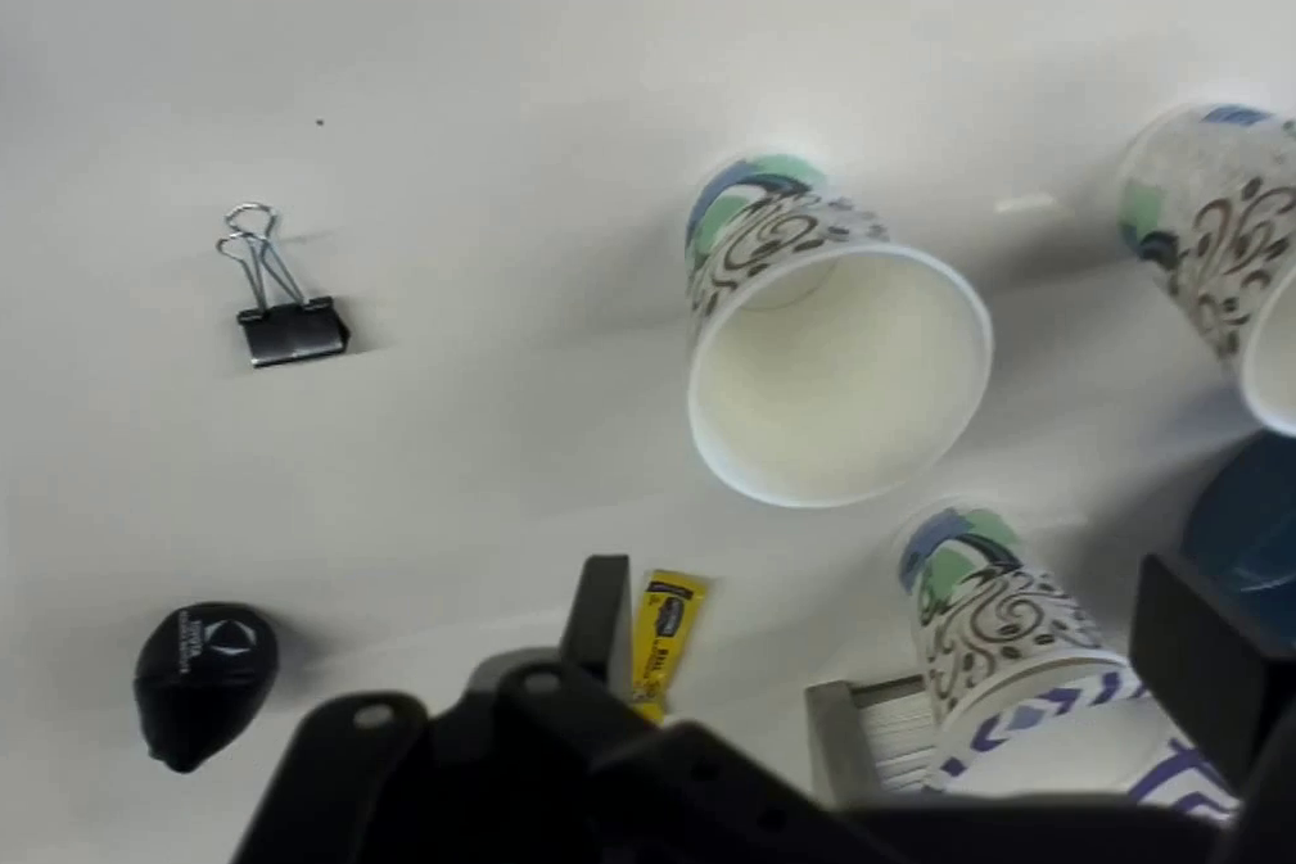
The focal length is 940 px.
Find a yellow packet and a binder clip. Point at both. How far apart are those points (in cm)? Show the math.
Yellow packet: pixel (673, 592), depth ≈ 46.1 cm
Binder clip: pixel (297, 331), depth ≈ 34.0 cm
Gap in the image plane ≈ 17.1 cm
Depth gap = 46.1 - 34.0 = 12.1 cm
Distance = √(gap in the image plane² + depth gap²) = √(17.1² + 12.1²) = 20.9 cm
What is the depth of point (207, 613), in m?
0.417
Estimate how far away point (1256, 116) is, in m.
0.331
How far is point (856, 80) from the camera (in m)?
0.326
